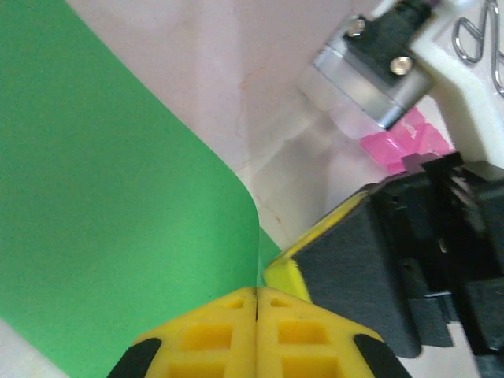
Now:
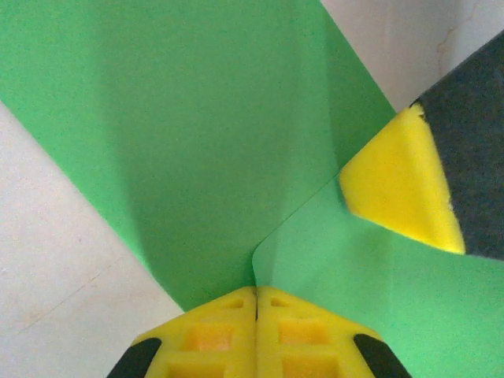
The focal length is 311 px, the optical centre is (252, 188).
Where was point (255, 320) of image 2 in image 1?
on the gripper
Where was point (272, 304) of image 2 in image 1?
on the gripper
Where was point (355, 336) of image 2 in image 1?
on the gripper
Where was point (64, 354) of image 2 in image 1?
out of view
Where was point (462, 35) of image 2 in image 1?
[258, 77]
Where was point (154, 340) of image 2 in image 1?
on the gripper
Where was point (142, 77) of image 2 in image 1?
out of view
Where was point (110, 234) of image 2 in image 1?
out of view
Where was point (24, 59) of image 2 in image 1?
out of view
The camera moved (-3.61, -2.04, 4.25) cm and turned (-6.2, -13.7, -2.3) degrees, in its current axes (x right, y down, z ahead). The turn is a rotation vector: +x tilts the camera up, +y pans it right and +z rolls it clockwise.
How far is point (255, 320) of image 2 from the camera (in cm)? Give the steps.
Match in image 1: it moves with the camera, so can't triangulate
Estimated depth ≈ 7.1 cm
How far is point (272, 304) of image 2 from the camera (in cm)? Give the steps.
Match in image 1: it moves with the camera, so can't triangulate
Estimated depth ≈ 8.2 cm
